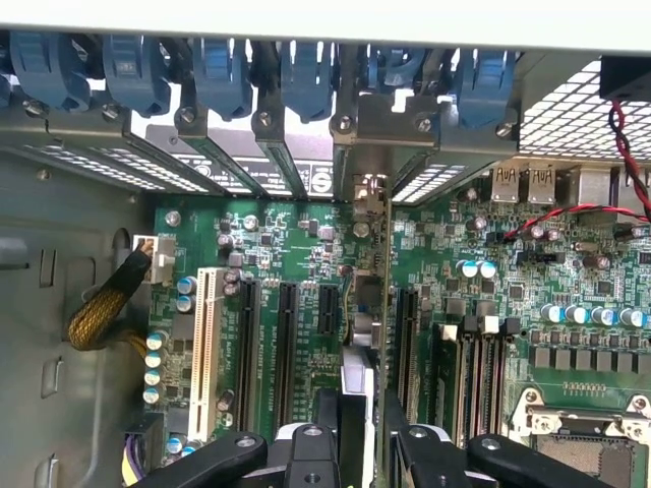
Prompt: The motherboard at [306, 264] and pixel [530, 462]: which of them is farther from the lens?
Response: the motherboard at [306, 264]

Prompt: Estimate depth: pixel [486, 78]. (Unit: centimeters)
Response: 8.8 cm

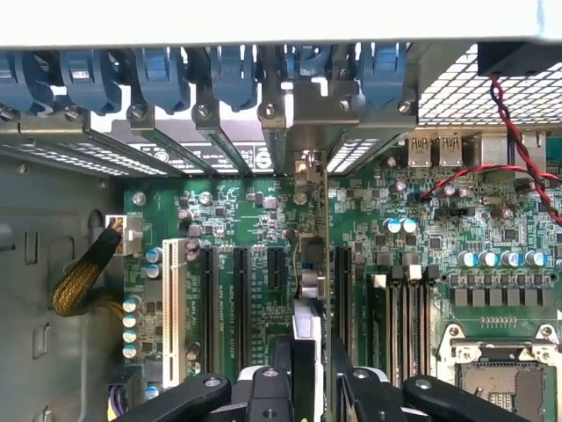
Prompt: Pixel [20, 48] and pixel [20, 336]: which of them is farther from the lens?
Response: pixel [20, 336]

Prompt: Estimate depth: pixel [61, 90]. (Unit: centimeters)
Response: 10.5 cm

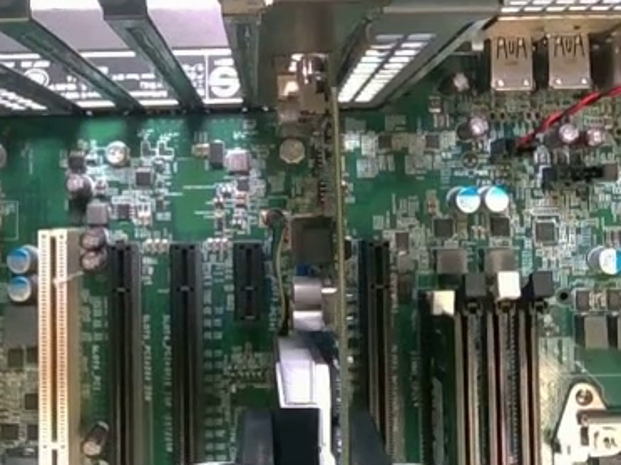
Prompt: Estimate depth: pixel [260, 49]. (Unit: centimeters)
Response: 14.0 cm

